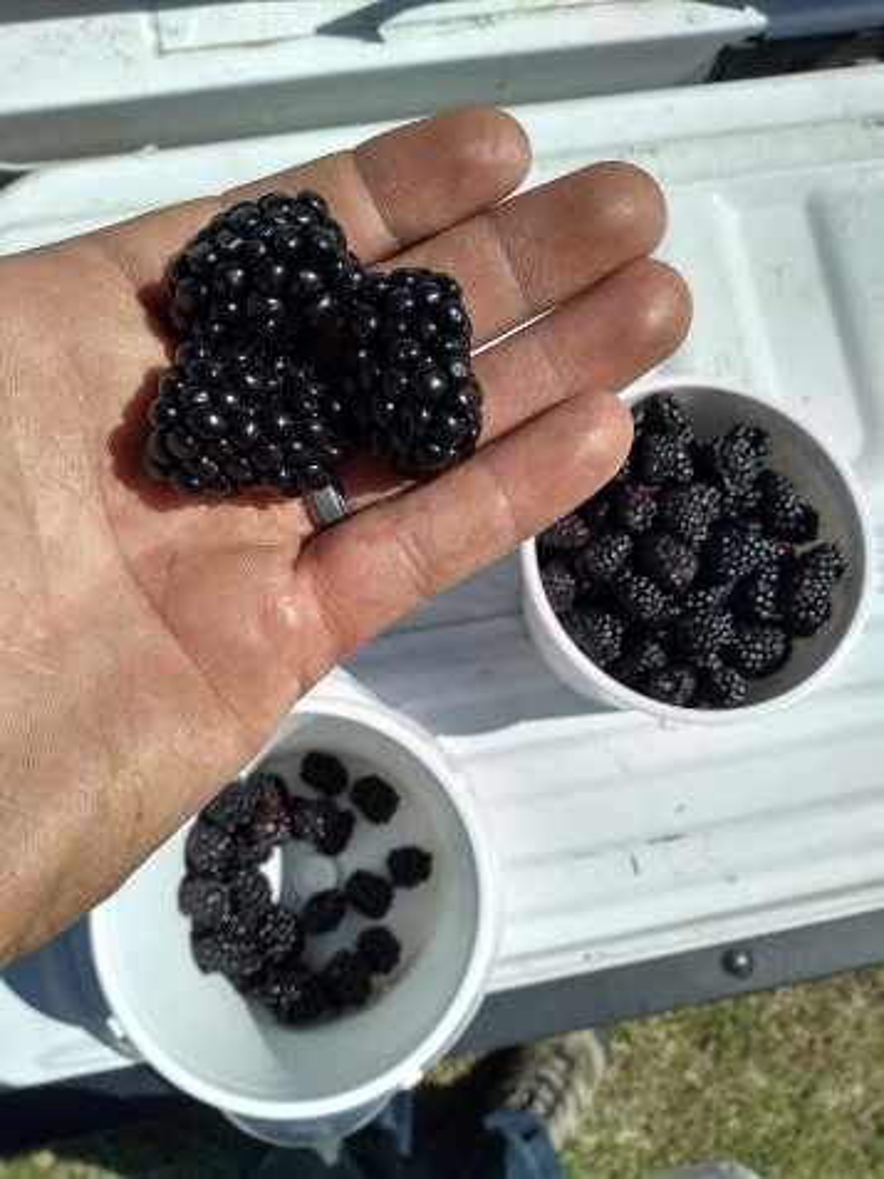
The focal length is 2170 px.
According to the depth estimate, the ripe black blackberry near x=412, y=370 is 413 mm from the camera.
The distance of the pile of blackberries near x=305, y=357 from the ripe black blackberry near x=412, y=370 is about 29 mm.
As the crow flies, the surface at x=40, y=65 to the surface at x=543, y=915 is 220 mm.
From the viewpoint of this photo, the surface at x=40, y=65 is 487 mm away.
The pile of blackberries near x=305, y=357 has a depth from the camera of 433 mm.
